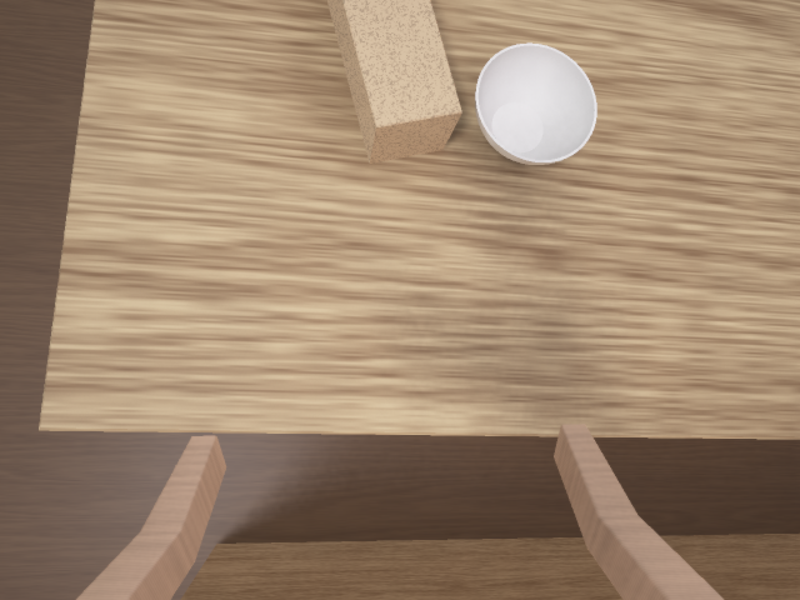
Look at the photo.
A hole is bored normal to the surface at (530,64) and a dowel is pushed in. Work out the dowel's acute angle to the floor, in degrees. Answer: 27 deg
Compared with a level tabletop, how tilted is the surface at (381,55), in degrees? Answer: 0 deg
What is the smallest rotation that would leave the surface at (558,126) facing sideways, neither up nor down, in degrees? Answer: 40 deg
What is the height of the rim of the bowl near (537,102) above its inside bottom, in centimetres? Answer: 4 centimetres
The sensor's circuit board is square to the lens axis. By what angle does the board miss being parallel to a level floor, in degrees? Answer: 11 deg
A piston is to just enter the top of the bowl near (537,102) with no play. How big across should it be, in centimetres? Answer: 8 centimetres
